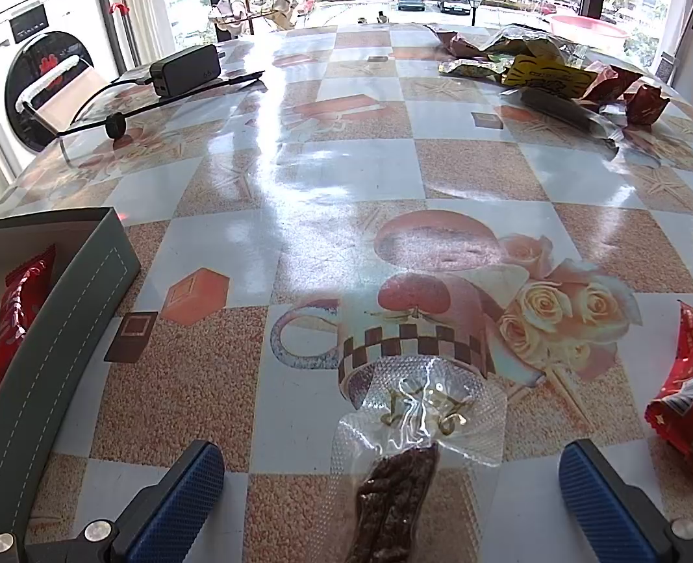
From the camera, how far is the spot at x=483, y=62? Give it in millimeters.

323 millimeters

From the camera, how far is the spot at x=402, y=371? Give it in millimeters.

125 millimeters

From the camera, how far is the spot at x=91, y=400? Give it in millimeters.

129 millimeters

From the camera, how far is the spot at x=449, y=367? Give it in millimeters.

120 millimeters

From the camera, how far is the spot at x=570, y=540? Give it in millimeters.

83 millimeters

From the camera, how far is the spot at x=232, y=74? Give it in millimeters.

376 millimeters

